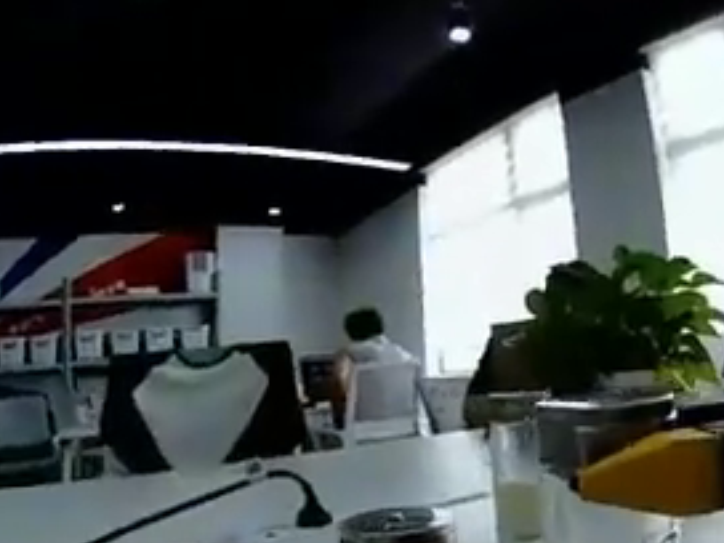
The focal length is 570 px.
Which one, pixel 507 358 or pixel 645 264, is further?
pixel 507 358

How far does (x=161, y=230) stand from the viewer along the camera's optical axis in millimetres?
5227

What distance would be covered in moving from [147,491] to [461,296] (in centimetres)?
351.5

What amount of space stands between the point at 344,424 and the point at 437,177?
2524 mm

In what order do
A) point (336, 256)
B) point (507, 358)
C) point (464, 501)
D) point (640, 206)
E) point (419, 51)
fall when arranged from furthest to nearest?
point (336, 256)
point (419, 51)
point (640, 206)
point (507, 358)
point (464, 501)

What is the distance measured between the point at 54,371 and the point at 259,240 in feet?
7.683

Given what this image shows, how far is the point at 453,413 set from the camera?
1750mm

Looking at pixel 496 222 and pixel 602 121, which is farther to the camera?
pixel 496 222

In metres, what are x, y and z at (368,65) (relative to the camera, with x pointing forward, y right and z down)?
(3.506, -0.007, -1.357)

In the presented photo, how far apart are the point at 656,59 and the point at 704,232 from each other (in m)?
1.074

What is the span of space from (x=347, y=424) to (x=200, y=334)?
278.2 cm

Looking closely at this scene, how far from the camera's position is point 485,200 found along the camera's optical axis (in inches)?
156.50

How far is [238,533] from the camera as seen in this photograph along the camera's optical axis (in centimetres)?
50.5

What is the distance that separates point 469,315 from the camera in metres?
4.027

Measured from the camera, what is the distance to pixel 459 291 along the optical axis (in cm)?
418.2

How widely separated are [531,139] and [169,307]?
3.403 meters

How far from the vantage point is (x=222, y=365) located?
124.1 cm

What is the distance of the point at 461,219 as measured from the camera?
166.60 inches

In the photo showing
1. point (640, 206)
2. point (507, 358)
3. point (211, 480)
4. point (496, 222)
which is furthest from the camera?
point (496, 222)

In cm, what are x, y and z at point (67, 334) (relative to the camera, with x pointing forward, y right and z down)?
(433.6, -255.4, 38.5)

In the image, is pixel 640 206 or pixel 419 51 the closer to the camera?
pixel 640 206

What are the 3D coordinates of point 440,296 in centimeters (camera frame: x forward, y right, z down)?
(437.8, 61.6, 19.8)

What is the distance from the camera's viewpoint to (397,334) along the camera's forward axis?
4.875m
